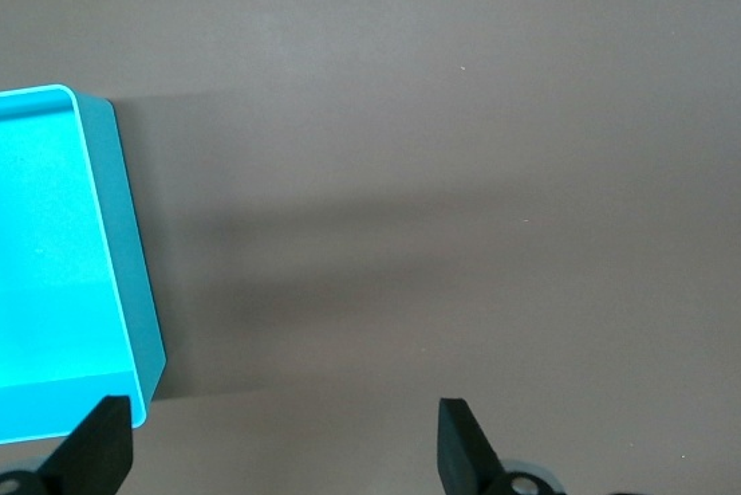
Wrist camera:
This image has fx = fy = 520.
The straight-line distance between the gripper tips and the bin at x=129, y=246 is 39.9 cm.
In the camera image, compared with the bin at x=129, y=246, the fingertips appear lower.
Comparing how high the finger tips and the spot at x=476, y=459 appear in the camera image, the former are higher.
